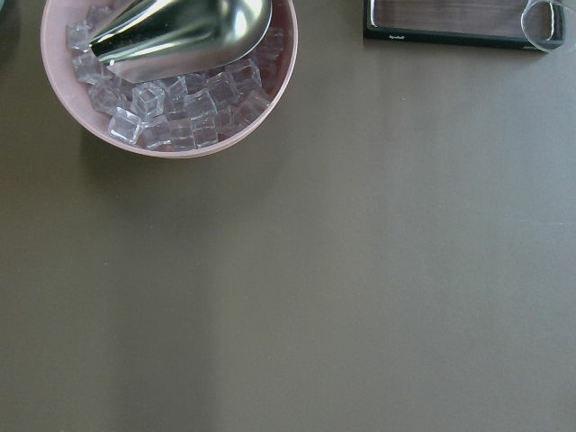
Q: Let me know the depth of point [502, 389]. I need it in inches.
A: Approx. 16.0 inches.
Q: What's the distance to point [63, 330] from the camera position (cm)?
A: Approx. 38.8 centimetres.
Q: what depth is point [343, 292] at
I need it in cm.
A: Approx. 40.9 centimetres.
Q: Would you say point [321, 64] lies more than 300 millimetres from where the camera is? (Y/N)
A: Y.
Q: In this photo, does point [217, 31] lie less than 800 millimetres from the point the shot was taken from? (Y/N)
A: Y.
